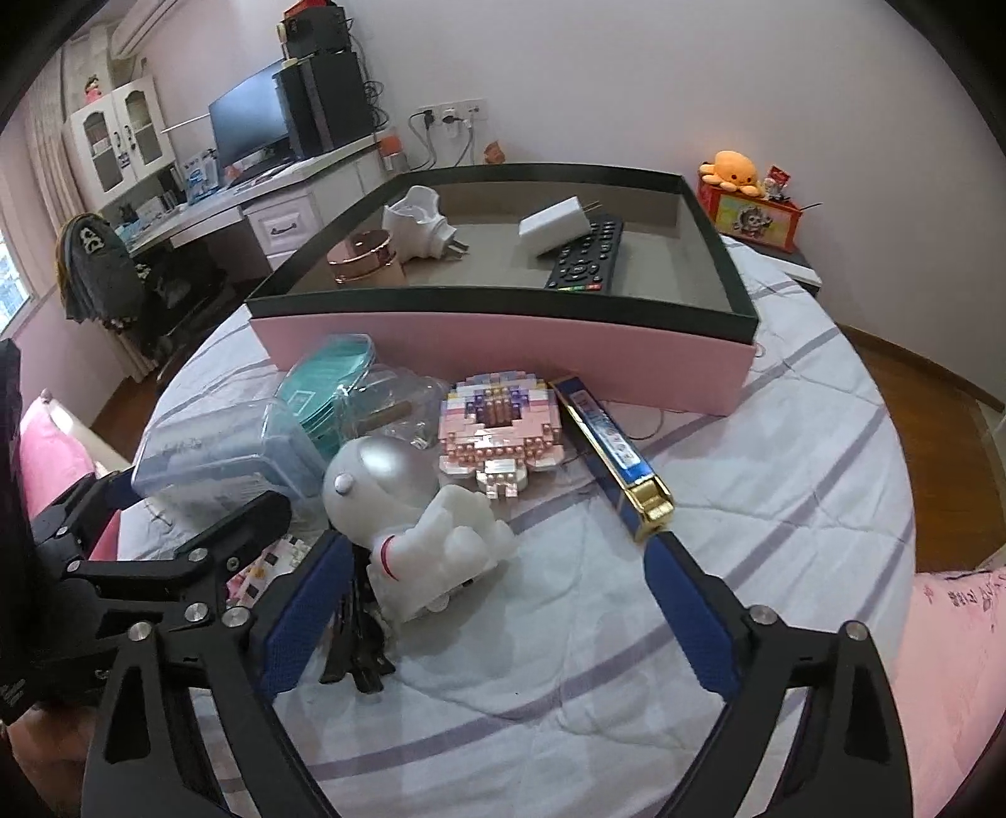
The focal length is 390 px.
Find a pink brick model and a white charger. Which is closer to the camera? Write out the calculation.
Pink brick model: pixel (501, 430), depth ≈ 15.7 cm
White charger: pixel (560, 223), depth ≈ 25.0 cm
Compare the depths: 15.7 < 25.0
Answer: pink brick model
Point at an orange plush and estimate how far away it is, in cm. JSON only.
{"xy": [731, 168], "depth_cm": 77.8}
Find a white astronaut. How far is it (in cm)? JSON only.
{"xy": [431, 538], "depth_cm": 10.9}
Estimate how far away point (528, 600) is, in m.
0.132
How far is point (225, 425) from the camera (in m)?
0.133
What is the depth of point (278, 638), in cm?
6.2
